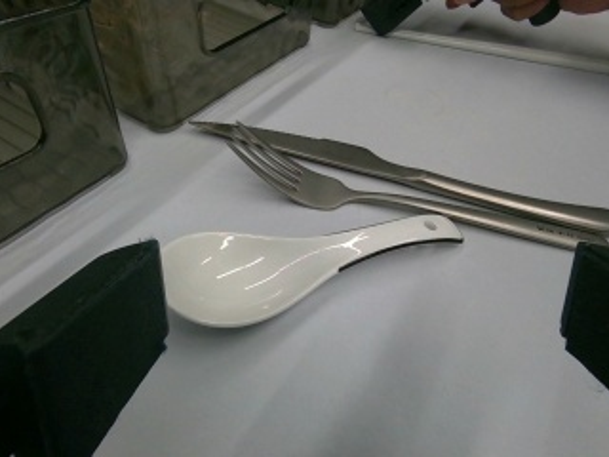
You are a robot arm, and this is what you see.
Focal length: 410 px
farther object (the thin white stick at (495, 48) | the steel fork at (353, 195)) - The thin white stick.
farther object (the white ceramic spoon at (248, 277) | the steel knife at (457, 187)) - The steel knife.
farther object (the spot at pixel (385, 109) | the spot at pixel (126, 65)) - The spot at pixel (385, 109).
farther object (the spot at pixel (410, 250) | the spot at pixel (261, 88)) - The spot at pixel (261, 88).
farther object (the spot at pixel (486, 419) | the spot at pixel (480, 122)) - The spot at pixel (480, 122).
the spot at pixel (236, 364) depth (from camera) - 14.5 centimeters.
